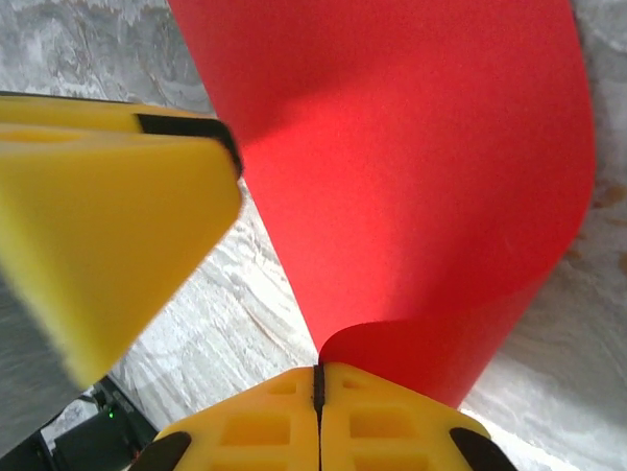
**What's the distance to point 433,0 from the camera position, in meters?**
Somewhere near 0.076 m.

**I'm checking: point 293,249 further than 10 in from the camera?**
No.

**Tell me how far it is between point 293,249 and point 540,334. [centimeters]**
My estimate is 7.4 cm.

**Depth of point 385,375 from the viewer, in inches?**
Approximately 3.4 in.

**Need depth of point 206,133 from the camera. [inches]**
Approximately 3.8 in.

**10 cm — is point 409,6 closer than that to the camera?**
Yes.

